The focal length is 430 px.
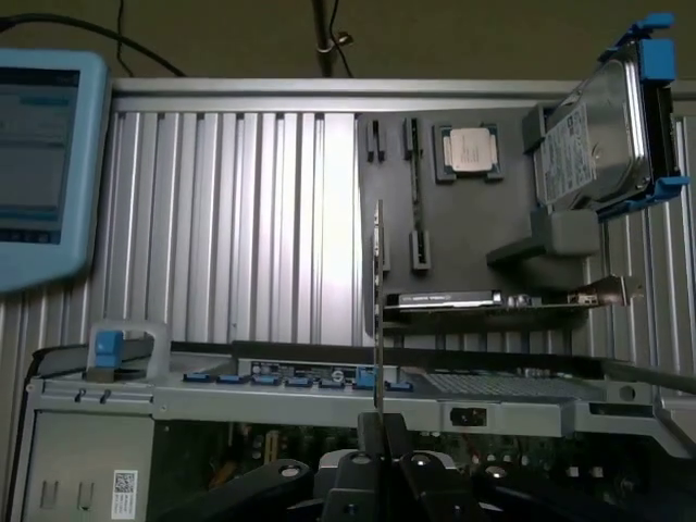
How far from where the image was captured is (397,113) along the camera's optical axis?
1.396 feet

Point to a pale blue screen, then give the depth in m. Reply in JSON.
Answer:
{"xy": [45, 164], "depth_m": 0.387}

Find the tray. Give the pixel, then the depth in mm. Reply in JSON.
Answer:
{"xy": [511, 207], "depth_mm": 409}

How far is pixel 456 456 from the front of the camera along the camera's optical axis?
0.37 meters

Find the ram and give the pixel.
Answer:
(377,314)

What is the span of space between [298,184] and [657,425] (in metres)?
0.34

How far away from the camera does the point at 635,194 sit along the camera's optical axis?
0.27 m

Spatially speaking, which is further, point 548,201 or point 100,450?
point 548,201

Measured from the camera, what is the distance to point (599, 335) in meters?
0.40

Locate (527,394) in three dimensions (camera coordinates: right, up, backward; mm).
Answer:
(111, -79, -262)

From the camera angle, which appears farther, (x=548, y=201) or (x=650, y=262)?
(x=650, y=262)

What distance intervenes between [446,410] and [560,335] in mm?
224

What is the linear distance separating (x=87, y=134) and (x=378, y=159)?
0.877 ft

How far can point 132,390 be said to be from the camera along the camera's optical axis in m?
0.23

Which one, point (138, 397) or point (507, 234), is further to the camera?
point (507, 234)

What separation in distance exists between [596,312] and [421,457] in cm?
36.5

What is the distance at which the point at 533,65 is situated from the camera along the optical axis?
4.287 ft

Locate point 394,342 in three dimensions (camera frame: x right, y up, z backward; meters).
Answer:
(0.044, -0.071, -0.399)

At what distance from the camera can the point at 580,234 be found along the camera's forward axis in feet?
0.87

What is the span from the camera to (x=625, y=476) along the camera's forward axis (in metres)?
0.34
